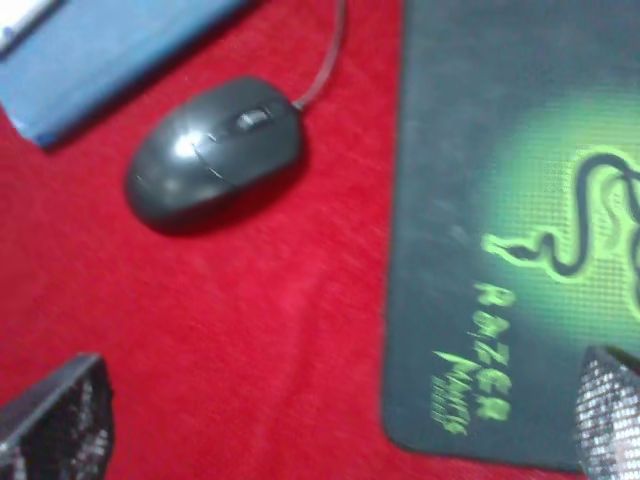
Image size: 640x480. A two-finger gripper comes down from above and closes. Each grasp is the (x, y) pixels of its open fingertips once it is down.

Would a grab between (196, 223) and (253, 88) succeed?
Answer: No

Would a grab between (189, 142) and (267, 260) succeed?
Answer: No

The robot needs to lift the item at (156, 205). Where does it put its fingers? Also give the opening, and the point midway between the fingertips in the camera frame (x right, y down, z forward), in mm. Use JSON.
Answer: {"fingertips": [[189, 89], [254, 221]], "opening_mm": 90, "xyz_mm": [-59, -51, 361]}

